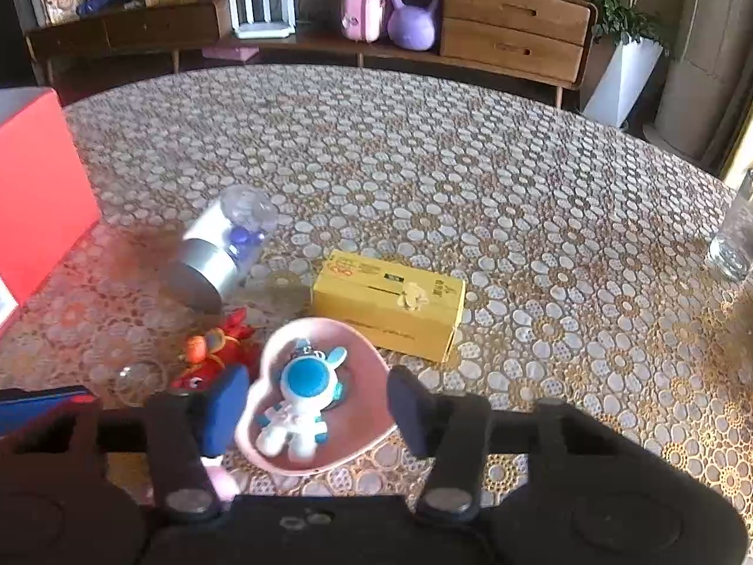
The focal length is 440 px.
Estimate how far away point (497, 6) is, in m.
1.177
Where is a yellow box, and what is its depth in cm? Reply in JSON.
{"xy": [406, 309], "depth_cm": 19.9}
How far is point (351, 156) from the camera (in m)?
0.345
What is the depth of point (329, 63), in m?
1.708
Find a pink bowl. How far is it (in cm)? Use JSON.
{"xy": [360, 421], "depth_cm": 17.7}
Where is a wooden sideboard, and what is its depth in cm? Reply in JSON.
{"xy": [514, 27], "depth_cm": 120.8}
